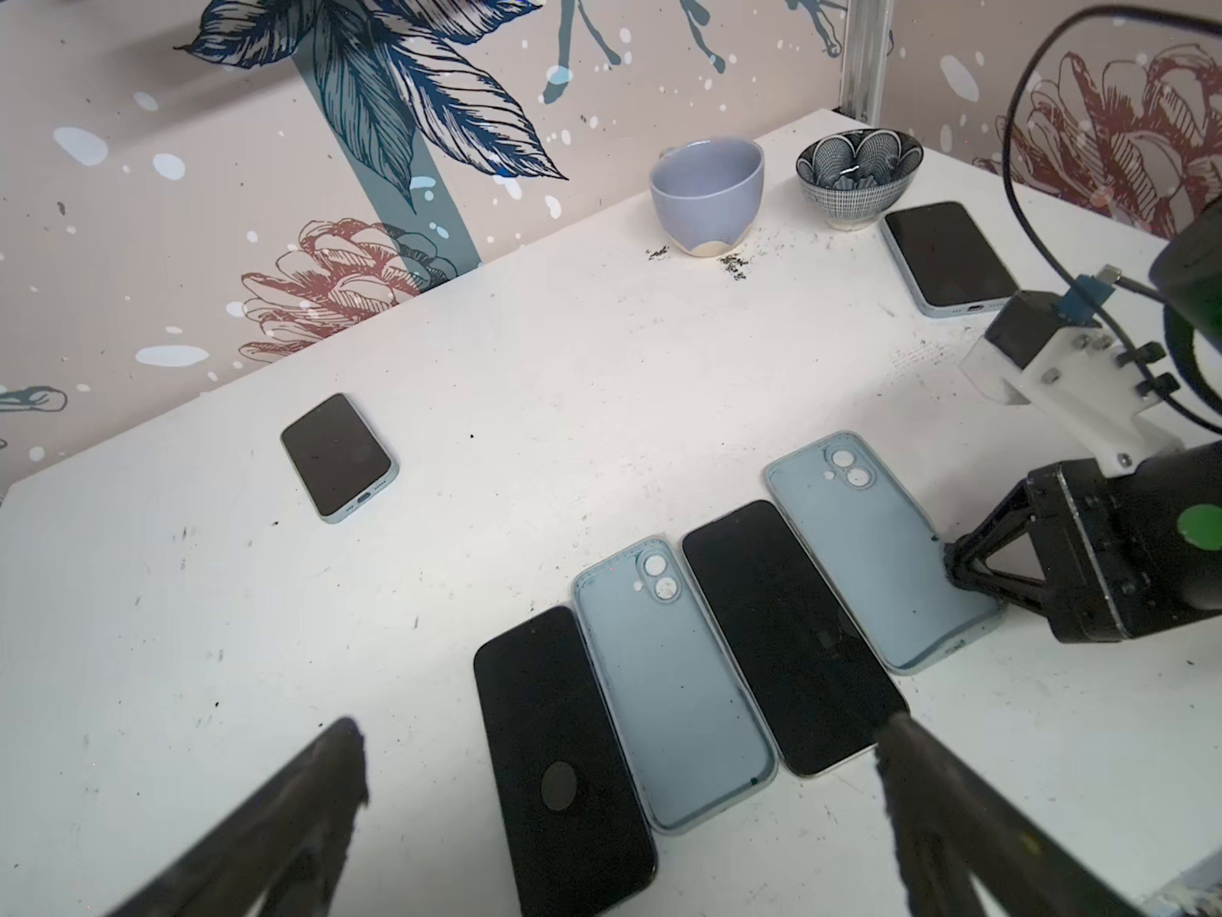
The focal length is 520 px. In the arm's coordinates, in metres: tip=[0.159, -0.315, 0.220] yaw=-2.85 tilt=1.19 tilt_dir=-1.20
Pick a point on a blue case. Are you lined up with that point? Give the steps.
Blue case: at (861, 526)
Where the gripper would land if lowered straight down: (693, 859)
Gap right in the picture ≈ 0.128 m
Gap up in the picture ≈ 0.161 m
Picture right, in the arm's axes = (cos(yaw), sin(yaw)) = (cos(-2.85), sin(-2.85)) = (-0.958, -0.287)
Picture up, in the arm's axes = (-sin(yaw), cos(yaw)) = (0.287, -0.958)
Move = gap right · picture right + gap up · picture up = 0.128 · (-0.958, -0.287) + 0.161 · (0.287, -0.958) = (-0.076, -0.191) m
Target = tip + move = (0.159, -0.315) + (-0.076, -0.191) = (0.083, -0.506) m
Distance to move = √((-0.076)² + (-0.191)²) = 0.206 m
Lined up (within 0.02 m)? 0.206 ≥ 0.02, so no
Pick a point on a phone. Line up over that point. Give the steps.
Phone: at (825, 692)
Where the gripper would land if lowered straight down: (693, 859)
Gap right in the picture ≈ 0.080 m
Gap up in the picture ≈ 0.067 m
Picture right, in the arm's axes = (cos(yaw), sin(yaw)) = (cos(-2.85), sin(-2.85)) = (-0.958, -0.287)
Picture up, in the arm's axes = (-sin(yaw), cos(yaw)) = (0.287, -0.958)
Move = gap right · picture right + gap up · picture up = 0.080 · (-0.958, -0.287) + 0.067 · (0.287, -0.958) = (-0.057, -0.087) m
Target = tip + move = (0.159, -0.315) + (-0.057, -0.087) = (0.102, -0.402) m
Distance to move = √((-0.057)² + (-0.087)²) = 0.104 m
Lined up already (within 0.02 m)? 0.104 ≥ 0.02, so no
